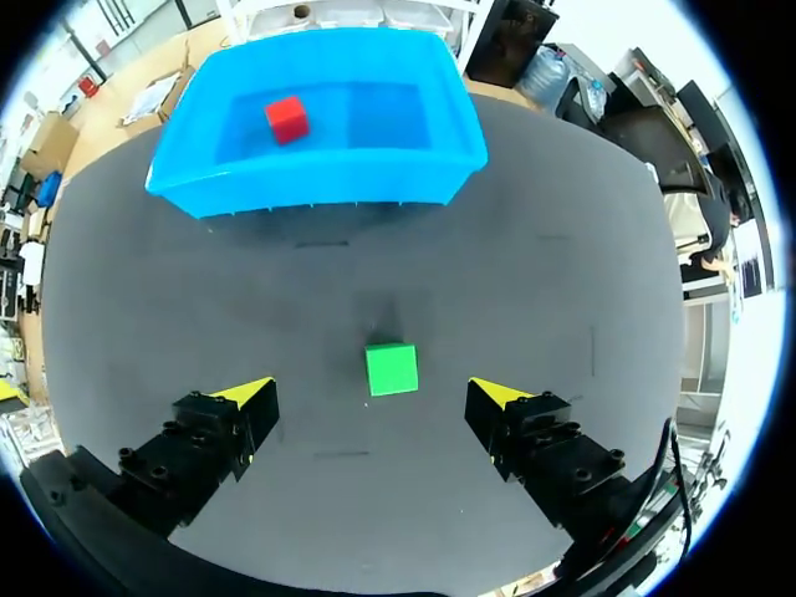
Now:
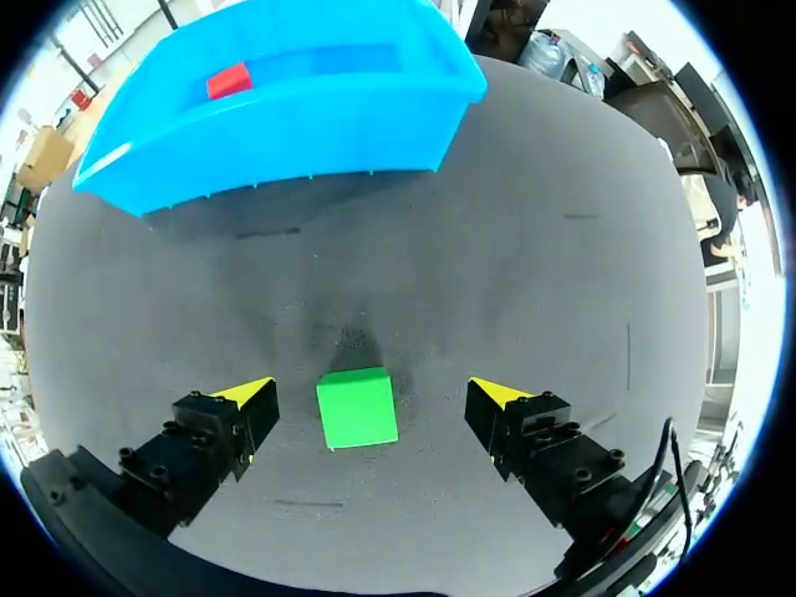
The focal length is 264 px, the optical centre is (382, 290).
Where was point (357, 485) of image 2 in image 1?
[382, 437]
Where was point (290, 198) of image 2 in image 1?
[339, 218]
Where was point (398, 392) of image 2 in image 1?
[416, 363]
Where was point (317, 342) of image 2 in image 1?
[360, 326]
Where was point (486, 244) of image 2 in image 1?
[481, 260]
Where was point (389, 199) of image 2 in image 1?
[413, 225]
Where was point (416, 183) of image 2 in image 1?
[431, 213]
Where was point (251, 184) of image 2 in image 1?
[308, 204]
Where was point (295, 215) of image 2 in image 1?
[343, 232]
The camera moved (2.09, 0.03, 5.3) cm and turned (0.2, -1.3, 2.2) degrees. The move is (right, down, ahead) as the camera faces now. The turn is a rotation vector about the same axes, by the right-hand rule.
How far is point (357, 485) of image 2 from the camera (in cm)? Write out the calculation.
Match in image 1: (382, 437)
Lens distortion: too large to triangulate
Estimated depth ~ 11.2 cm
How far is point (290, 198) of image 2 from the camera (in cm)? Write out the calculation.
Match in image 1: (339, 218)
Lens distortion: too large to triangulate
Estimated depth ~ 13.1 cm
